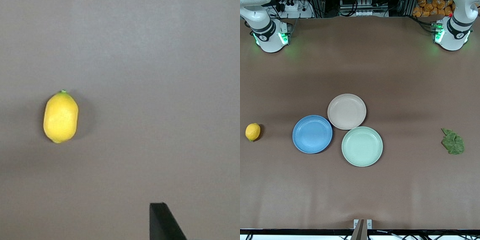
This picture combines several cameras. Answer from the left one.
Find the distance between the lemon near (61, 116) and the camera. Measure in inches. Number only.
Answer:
21.6
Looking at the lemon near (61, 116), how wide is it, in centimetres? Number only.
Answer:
6.0
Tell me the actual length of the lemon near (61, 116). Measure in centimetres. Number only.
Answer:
8.9
